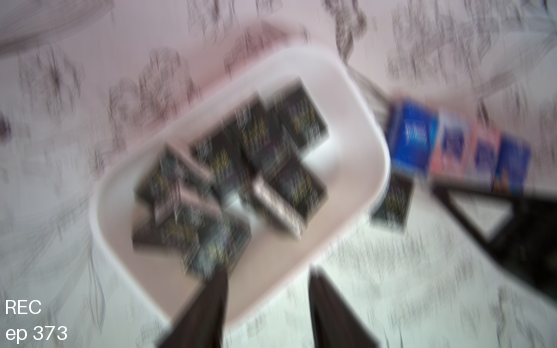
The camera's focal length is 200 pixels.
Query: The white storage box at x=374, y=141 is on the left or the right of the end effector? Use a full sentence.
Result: With the gripper as reference, the white storage box at x=374, y=141 sits to the right.
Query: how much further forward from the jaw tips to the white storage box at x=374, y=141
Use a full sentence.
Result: Projected onto the approach axis, the distance from the fingertips to the white storage box at x=374, y=141 comes to 0.12 m.
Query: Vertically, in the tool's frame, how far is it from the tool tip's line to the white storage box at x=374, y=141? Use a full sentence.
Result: In the gripper frame, the vertical correction needed to align with the white storage box at x=374, y=141 is 0.03 m up.
